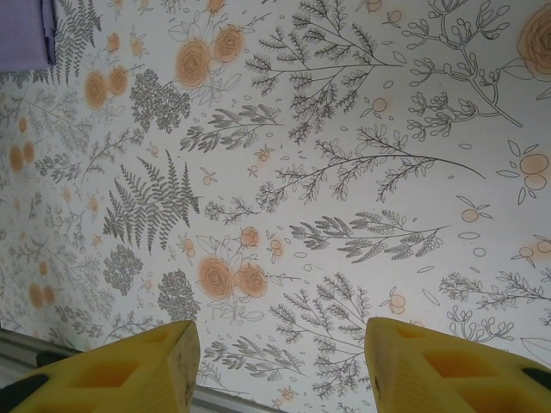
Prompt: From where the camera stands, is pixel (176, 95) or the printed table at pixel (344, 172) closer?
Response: printed table at pixel (344, 172)

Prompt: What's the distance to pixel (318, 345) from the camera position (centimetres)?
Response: 26.3

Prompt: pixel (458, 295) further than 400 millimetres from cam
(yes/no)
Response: no

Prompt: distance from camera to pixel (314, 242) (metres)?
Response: 0.255

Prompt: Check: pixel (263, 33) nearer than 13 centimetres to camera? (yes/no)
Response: no

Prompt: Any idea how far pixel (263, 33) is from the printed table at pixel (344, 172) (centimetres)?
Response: 12.7

